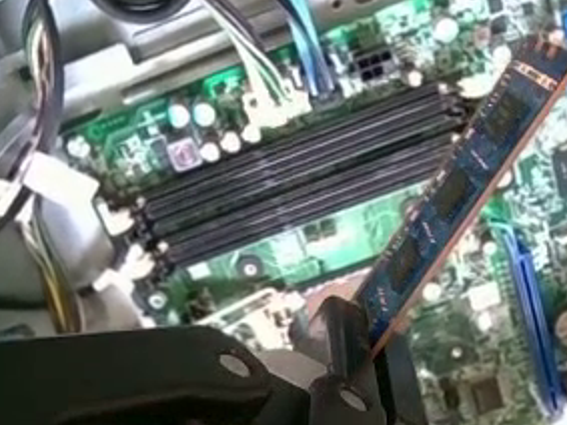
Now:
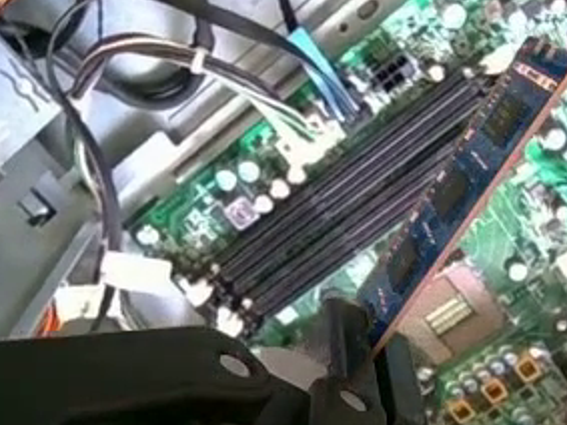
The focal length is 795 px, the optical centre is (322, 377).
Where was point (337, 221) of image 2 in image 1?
[276, 192]
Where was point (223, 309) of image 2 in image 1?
[136, 246]
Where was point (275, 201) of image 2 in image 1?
[222, 153]
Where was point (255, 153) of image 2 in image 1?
[215, 98]
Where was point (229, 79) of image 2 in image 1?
[220, 13]
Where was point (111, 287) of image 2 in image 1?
[27, 189]
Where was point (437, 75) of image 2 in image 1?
[415, 80]
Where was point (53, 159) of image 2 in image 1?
out of view
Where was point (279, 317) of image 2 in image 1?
[190, 270]
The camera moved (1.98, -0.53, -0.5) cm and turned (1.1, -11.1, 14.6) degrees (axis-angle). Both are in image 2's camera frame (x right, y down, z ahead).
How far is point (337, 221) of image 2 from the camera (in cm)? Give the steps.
Same point in image 1: (276, 192)
Lens distortion: small
Without the rotation = (276, 192) rotated by (-1.1, 11.1, -14.6) degrees = (386, 206)
Shift in x = 386 - 337 = 49 px
Pixels from centre = 386 - 322 = 64 px
Depth = (focal length * move right - pixels from centre * move ahead) / shift = (795 * 1.98 - 64 * (-0.5)) / 49 = (1574.1 - (-32)) / 49 = 1606.1 / 49 = 32.8 cm
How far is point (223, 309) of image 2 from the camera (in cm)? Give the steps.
Same point in image 1: (136, 246)
Lens distortion: small
Without the rotation = (136, 246) rotated by (-1.1, 11.1, -14.6) degrees = (268, 295)
Shift in x = 268 - 223 = 45 px
Pixels from centre = 268 - 322 = -54 px
Depth = (focal length * move right - pixels from centre * move ahead) / shift = (795 * 1.98 - (-54) * (-0.5)) / 45 = (1574.1 - 27) / 45 = 1547.1 / 45 = 34.4 cm
